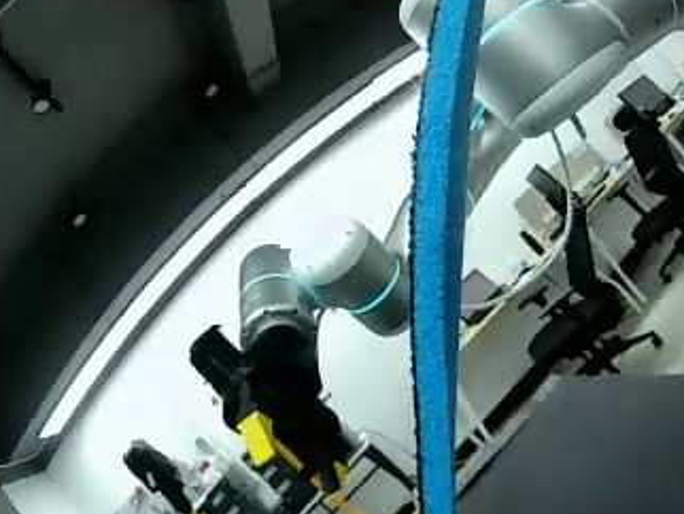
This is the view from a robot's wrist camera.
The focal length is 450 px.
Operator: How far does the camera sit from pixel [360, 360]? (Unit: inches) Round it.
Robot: around 122 in
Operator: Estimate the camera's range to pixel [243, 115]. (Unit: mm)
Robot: around 3265 mm
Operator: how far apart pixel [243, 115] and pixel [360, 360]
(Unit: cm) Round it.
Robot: around 202 cm
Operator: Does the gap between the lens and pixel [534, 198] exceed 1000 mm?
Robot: yep
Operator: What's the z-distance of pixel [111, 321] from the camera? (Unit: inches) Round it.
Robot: around 114 in
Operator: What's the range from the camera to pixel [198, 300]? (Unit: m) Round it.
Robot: around 3.33 m
